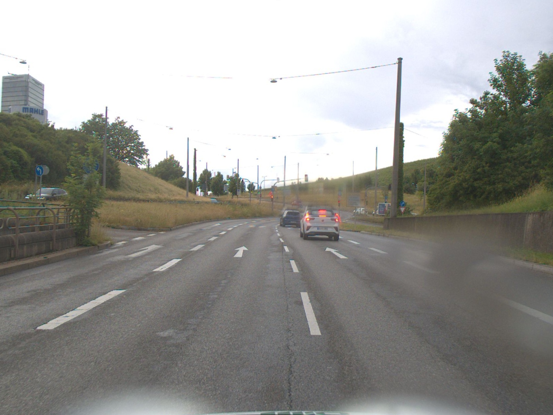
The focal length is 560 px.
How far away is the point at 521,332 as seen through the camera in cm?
677

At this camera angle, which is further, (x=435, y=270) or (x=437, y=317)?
(x=435, y=270)

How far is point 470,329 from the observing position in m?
6.85

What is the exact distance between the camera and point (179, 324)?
6988 millimetres

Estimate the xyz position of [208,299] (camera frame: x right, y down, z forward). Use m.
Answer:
(-1.08, 1.39, 8.85)

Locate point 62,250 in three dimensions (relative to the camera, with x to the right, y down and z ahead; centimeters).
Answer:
(-623, 120, 1626)

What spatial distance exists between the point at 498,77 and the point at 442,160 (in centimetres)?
601

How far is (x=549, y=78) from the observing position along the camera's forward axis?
19.2 m

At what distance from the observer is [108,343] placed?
240 inches

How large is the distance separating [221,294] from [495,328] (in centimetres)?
434

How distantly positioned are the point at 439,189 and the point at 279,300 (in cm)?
2682

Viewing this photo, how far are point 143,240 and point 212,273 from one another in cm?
1187

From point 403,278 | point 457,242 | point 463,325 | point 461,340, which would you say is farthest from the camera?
point 457,242

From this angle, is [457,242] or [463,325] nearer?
[463,325]

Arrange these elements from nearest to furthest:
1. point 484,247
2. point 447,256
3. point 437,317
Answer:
point 437,317 < point 447,256 < point 484,247

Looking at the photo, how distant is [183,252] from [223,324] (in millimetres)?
11104

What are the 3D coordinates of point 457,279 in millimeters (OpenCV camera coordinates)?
(3764, 1422, 11639)

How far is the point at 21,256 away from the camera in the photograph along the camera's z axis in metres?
14.3

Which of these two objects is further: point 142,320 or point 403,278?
point 403,278

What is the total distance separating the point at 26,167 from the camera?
55.1 m

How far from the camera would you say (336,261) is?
15235 millimetres

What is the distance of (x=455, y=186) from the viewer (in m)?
31.8

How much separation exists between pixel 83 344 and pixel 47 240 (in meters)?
10.9
